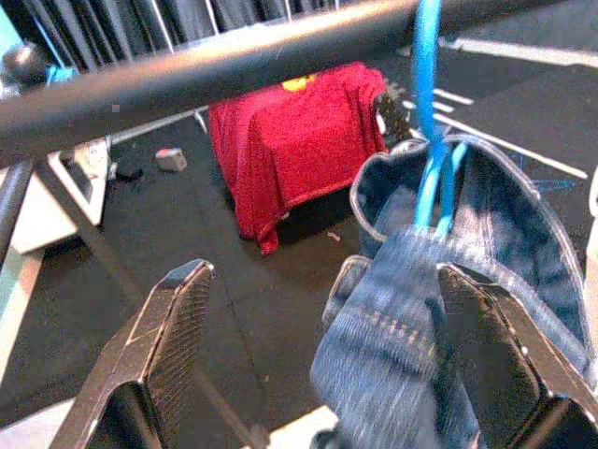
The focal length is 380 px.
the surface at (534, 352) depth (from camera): 7.2 centimetres
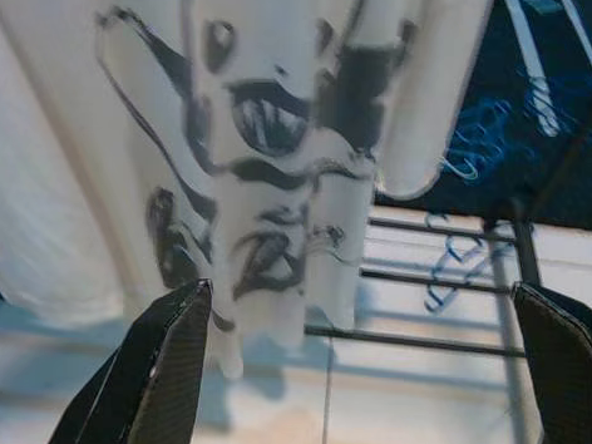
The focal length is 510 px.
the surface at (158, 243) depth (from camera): 38.0 centimetres
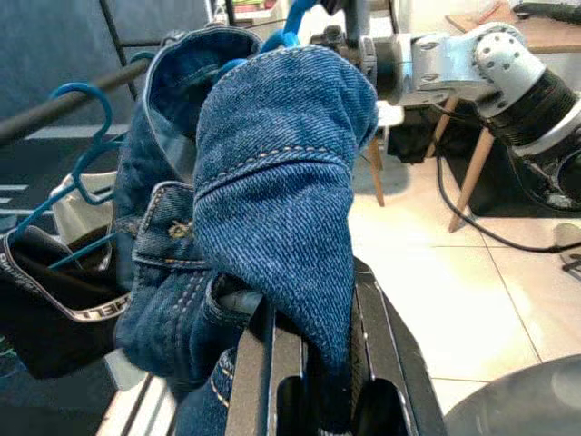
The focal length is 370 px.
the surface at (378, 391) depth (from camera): 6.5 centimetres
